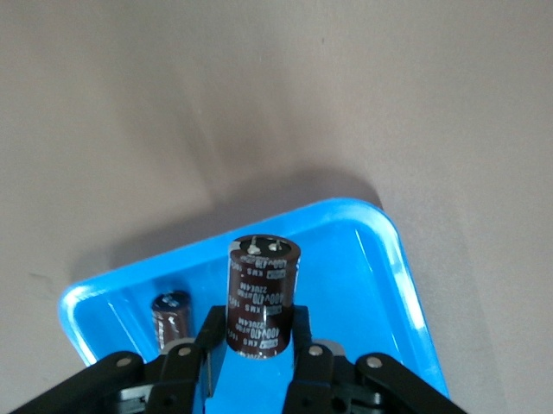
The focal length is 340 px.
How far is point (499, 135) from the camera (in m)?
0.203
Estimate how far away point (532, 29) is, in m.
0.184
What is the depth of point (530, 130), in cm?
20.0
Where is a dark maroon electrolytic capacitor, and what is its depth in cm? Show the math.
Pixel: (263, 260)
Opposite edges: (260, 358), (265, 235)
Size in the image = √((265 - 260)² + (358 - 235)²) = 123 px
True size ≈ 5.2 cm
Distance = focal length × true size / size in the image = 340 × 5.2 / 123 = 14.4 cm
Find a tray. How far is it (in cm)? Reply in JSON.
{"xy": [356, 286], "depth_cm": 24.7}
